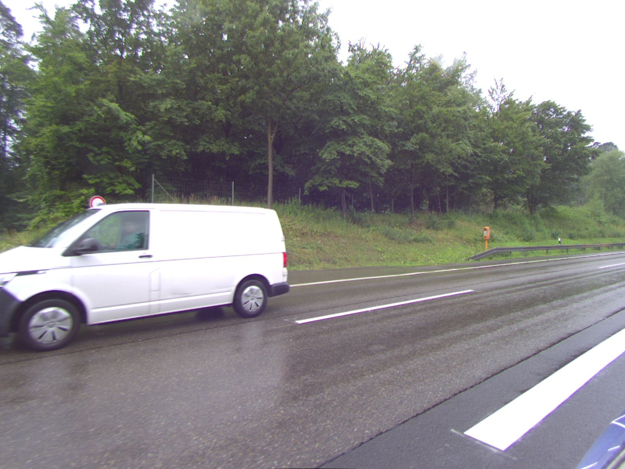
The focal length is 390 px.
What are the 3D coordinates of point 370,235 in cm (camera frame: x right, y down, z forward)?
(322, 4, 2167)

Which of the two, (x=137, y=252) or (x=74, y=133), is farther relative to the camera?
(x=74, y=133)

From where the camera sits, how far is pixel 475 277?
13.2 meters

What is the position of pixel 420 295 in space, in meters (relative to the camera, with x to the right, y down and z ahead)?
(2.53, 1.37, 9.09)

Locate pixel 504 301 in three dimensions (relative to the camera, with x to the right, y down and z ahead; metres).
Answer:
(4.13, 1.38, 8.33)

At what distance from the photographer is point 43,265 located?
4998 millimetres

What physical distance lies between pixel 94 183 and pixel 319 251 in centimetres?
1224

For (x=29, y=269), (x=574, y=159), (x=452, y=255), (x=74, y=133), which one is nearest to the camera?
(x=29, y=269)

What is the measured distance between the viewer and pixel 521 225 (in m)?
36.2

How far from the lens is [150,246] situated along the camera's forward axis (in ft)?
19.3

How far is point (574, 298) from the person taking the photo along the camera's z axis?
892 centimetres

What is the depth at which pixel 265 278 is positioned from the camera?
7045mm

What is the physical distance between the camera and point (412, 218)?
29.7 m

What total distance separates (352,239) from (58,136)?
51.2 feet

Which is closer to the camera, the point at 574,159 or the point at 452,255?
the point at 452,255

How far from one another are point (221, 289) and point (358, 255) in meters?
12.6

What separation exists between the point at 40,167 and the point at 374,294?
60.7ft

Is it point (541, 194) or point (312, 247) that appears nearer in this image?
point (312, 247)

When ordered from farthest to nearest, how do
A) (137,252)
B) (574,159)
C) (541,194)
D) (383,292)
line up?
1. (541,194)
2. (574,159)
3. (383,292)
4. (137,252)

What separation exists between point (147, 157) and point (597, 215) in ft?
198

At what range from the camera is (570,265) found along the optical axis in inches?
711

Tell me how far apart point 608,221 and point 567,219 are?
12.0 meters

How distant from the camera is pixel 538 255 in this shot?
1081 inches
